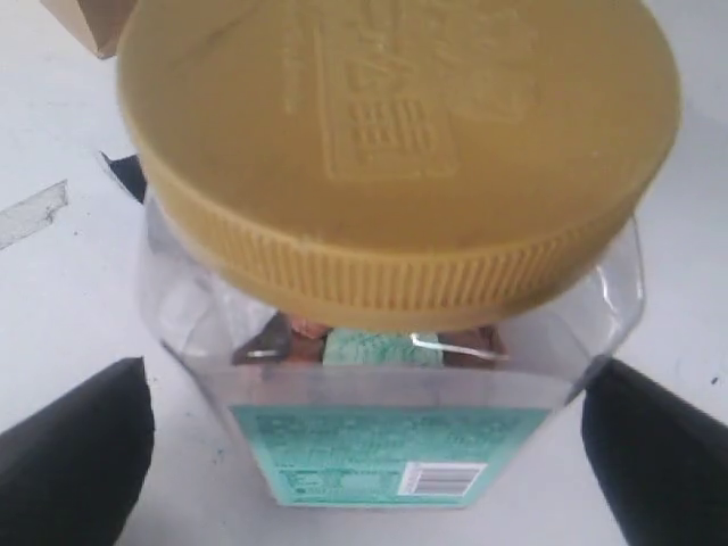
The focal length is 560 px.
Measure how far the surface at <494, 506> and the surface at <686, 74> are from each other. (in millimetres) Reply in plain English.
The actual distance between the surface at <494, 506> and the surface at <686, 74> is close to 269 mm.
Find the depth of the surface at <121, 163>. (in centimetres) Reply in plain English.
In this image, the depth of the surface at <121, 163> is roughly 28.9 cm.
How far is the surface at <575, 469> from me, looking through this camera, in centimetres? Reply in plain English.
The surface at <575, 469> appears at a camera distance of 20.8 cm.
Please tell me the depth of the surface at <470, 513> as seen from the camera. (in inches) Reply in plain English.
Along the camera's viewing axis, the surface at <470, 513> is 7.9 in out.
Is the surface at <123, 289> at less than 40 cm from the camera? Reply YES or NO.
YES
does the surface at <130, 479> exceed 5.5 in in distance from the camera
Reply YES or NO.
NO
